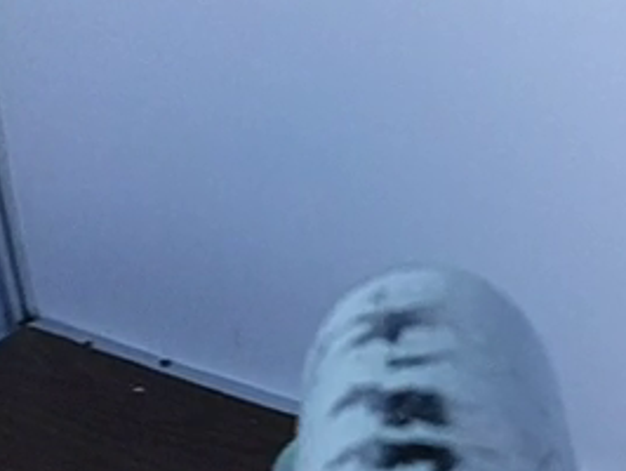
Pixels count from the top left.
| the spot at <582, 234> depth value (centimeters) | 48.6 |
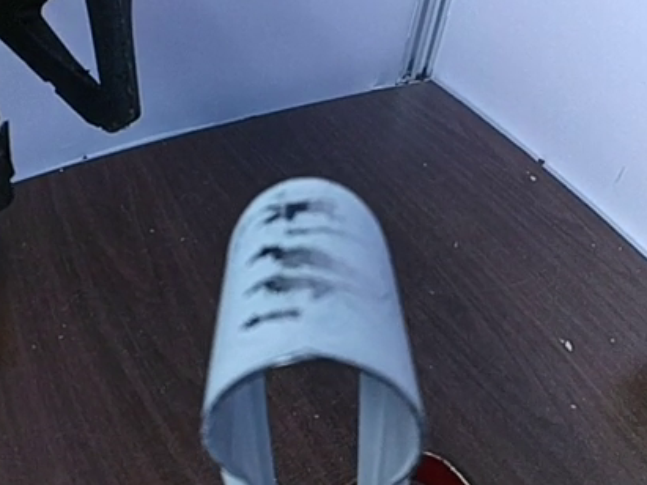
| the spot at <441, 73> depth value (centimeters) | 69.5 |
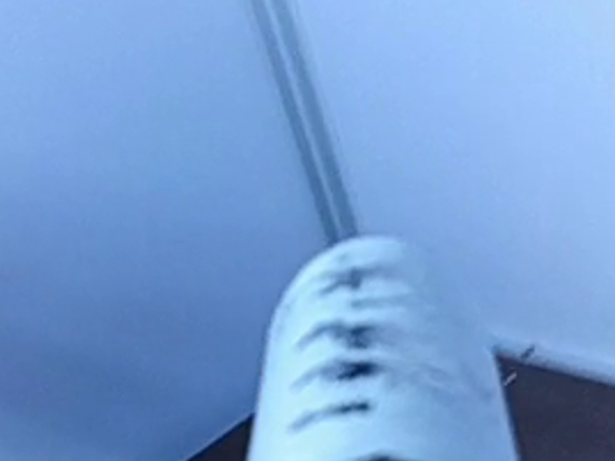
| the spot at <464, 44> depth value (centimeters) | 62.8 |
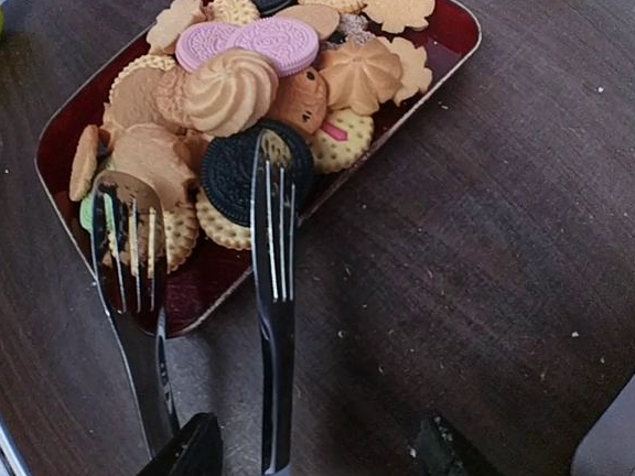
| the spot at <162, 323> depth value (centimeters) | 13.9 |
